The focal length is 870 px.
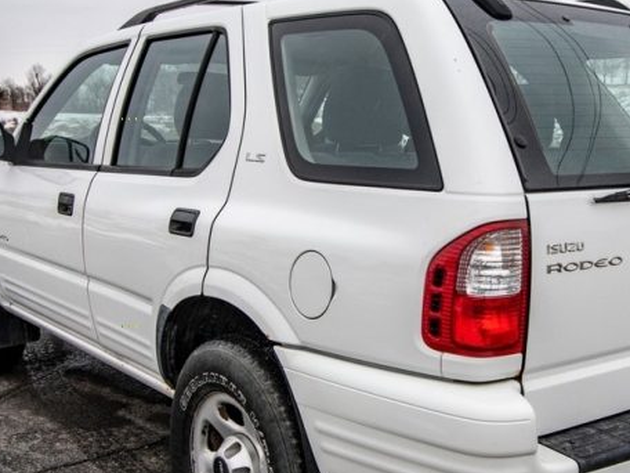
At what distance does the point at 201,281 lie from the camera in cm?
292

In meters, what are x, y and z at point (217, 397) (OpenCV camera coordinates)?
(-0.32, 0.53, 2.90)

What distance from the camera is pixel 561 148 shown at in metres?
2.36

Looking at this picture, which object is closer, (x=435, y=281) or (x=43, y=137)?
(x=435, y=281)

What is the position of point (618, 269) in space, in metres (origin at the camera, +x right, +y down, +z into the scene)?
(0.84, 0.09, 2.35)

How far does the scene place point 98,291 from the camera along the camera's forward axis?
3.67 meters

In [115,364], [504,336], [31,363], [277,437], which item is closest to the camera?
[504,336]

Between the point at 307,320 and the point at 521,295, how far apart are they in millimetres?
636

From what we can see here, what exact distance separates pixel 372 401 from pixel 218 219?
89cm

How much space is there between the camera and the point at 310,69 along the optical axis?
2788 millimetres

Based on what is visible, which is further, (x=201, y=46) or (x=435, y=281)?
(x=201, y=46)

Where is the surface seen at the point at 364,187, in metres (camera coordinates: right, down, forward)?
(0.14, -0.14, 2.44)

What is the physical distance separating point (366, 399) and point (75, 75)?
106 inches

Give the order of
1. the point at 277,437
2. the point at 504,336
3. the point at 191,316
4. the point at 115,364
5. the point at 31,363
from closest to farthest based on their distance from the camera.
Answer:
1. the point at 504,336
2. the point at 277,437
3. the point at 191,316
4. the point at 115,364
5. the point at 31,363

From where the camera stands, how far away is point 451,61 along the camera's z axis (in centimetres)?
234

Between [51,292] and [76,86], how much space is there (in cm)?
99

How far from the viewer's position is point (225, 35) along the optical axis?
3158mm

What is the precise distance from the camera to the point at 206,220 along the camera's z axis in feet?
9.65

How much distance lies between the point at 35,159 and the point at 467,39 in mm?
2583

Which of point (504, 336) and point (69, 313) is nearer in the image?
point (504, 336)

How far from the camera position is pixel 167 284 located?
3132 millimetres

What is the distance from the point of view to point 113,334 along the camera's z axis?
3.63 meters

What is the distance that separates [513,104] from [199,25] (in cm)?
144
